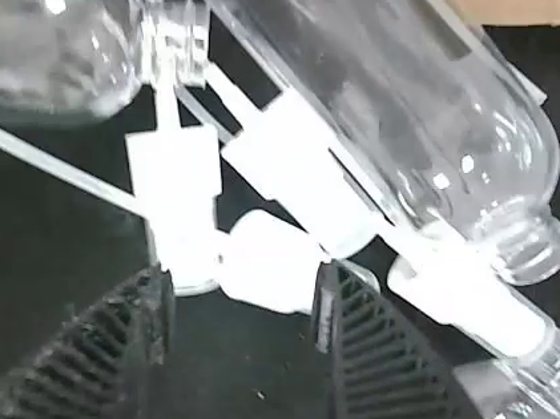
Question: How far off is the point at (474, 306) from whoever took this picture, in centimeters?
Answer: 17.1 cm

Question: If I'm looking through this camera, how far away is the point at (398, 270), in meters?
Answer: 0.169 m

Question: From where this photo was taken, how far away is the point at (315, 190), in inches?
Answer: 6.3 in

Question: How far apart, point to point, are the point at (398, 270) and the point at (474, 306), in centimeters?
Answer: 2.3 cm

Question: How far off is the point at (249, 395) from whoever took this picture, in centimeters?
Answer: 19.0 cm

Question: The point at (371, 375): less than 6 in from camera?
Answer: yes

